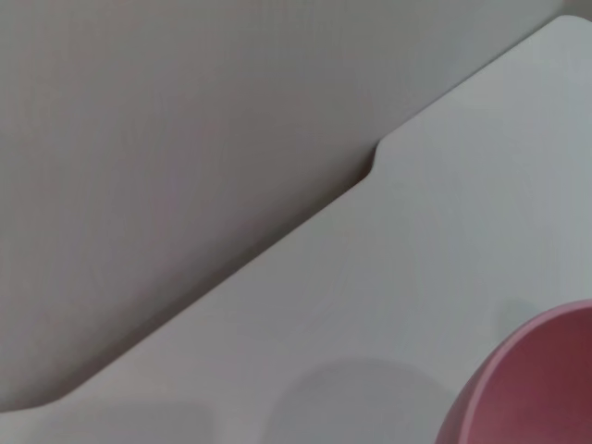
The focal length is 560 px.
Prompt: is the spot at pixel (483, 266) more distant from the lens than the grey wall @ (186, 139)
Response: yes

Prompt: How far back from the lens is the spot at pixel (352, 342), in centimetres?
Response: 39

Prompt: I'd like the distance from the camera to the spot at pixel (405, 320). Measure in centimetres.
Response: 41

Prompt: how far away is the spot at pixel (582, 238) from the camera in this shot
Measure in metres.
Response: 0.47

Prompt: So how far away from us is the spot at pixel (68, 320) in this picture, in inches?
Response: 14

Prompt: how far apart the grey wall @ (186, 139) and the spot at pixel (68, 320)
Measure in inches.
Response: 5

